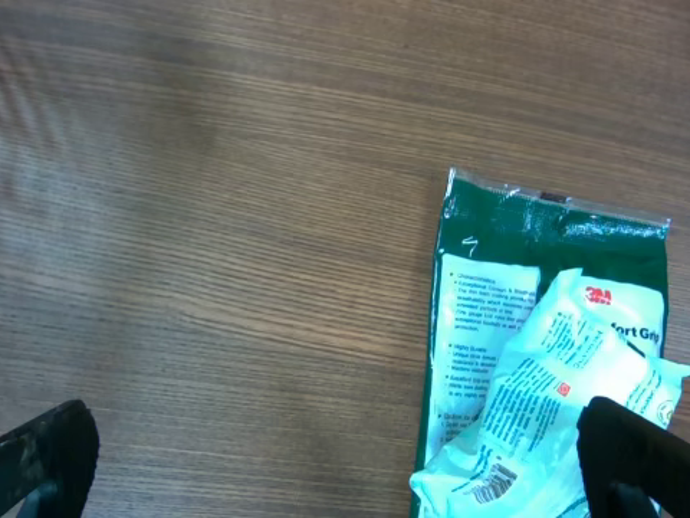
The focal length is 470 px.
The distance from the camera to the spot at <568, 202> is 263 millimeters.
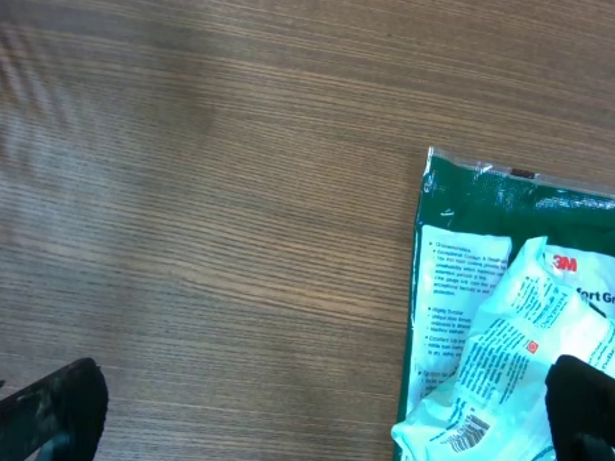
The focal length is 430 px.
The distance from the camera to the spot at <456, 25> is 268 millimeters.
